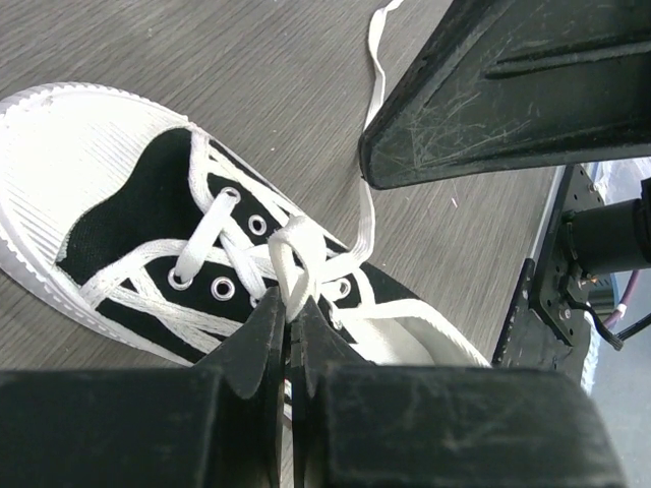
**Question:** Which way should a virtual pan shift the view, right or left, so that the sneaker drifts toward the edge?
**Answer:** Right.

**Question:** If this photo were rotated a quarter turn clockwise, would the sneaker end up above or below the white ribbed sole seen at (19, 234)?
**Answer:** Below.

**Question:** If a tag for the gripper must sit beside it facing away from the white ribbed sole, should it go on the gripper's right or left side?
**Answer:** Right.

